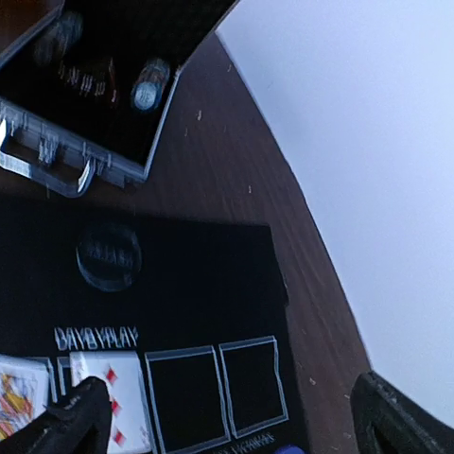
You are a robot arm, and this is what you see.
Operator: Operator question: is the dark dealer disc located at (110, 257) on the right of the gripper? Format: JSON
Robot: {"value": false}
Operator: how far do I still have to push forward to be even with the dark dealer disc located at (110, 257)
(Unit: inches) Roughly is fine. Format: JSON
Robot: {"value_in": 7}
